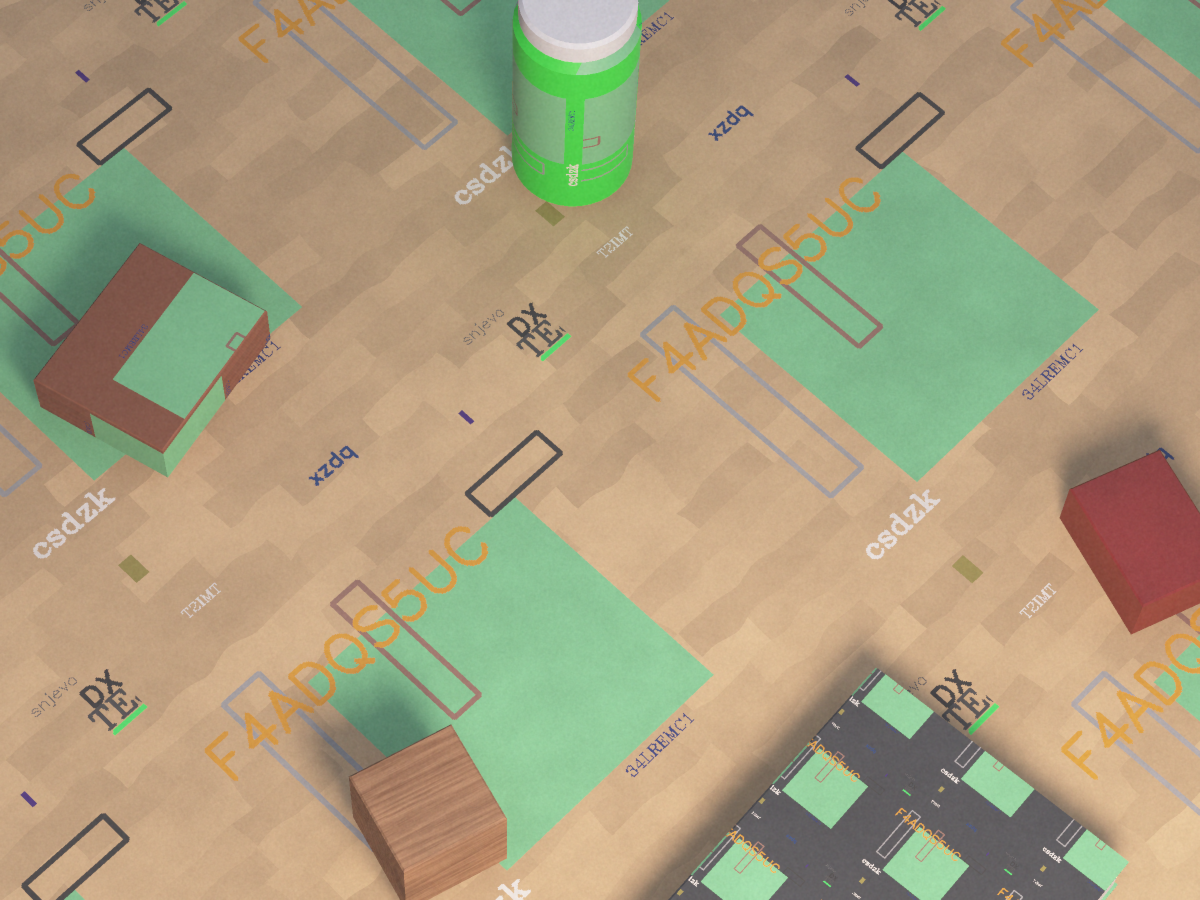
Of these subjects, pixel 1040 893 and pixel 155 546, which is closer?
pixel 1040 893

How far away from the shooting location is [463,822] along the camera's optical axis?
4.759ft

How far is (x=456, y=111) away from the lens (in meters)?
1.691

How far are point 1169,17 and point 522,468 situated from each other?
17.46 inches

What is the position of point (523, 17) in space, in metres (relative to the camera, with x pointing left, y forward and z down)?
(0.037, 1.545, -0.208)

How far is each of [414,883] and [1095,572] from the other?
37.1 cm

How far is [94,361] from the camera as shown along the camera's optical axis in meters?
1.582

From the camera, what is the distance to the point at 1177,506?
155.7 centimetres

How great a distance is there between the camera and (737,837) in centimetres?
147.4

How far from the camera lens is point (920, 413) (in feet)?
5.298

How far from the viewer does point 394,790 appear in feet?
4.779

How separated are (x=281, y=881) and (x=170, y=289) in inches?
12.14

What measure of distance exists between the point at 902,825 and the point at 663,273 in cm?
33.1

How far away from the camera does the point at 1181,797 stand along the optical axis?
1.523 metres

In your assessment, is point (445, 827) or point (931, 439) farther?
point (931, 439)

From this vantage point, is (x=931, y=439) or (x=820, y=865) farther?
(x=931, y=439)

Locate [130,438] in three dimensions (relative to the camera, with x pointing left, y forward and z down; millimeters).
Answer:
(229, 1570, -6)
